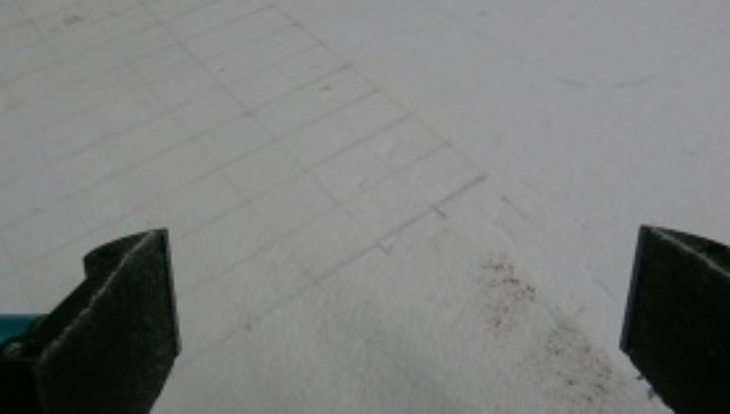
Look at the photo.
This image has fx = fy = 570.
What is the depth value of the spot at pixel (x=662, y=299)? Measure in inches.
3.6

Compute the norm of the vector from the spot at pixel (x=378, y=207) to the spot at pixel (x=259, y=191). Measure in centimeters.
4.0

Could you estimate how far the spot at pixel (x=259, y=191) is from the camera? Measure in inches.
7.6

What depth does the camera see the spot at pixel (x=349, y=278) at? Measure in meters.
0.171

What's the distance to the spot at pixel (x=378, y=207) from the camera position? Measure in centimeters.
18.9

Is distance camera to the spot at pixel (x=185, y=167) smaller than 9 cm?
no

